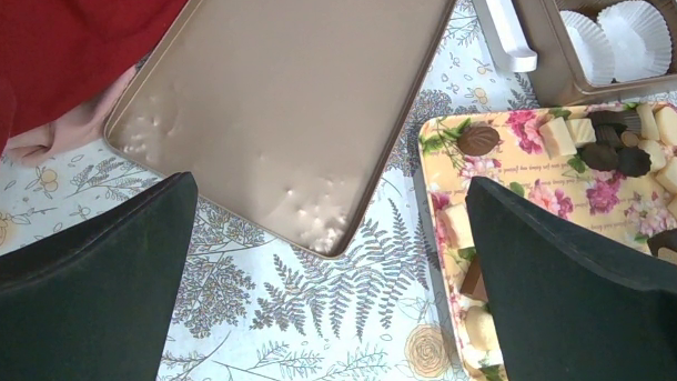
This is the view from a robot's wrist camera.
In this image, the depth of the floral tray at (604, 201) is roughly 437mm.
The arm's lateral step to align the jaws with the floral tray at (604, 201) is 245mm right.
